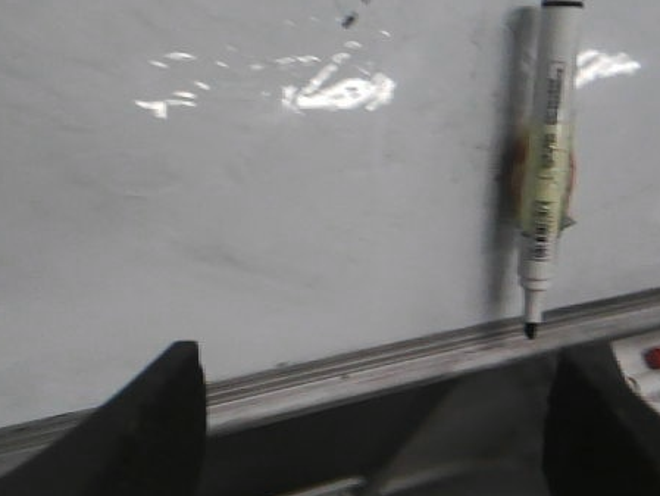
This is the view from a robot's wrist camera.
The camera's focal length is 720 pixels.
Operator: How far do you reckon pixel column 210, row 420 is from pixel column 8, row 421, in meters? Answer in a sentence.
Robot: A string stretched from pixel column 210, row 420 to pixel column 8, row 421 would measure 0.064 m.
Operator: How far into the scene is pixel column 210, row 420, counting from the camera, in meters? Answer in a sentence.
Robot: Measured from the camera, pixel column 210, row 420 is 0.267 m away.
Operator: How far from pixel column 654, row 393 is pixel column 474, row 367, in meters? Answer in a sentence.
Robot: Pixel column 474, row 367 and pixel column 654, row 393 sit about 0.240 m from each other.
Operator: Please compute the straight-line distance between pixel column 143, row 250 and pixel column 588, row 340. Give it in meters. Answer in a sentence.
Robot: The estimated distance from pixel column 588, row 340 to pixel column 143, row 250 is 0.193 m.
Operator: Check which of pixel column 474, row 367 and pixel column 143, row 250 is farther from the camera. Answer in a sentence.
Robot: Comparing pixel column 474, row 367 with pixel column 143, row 250, the object at greater depth is pixel column 474, row 367.
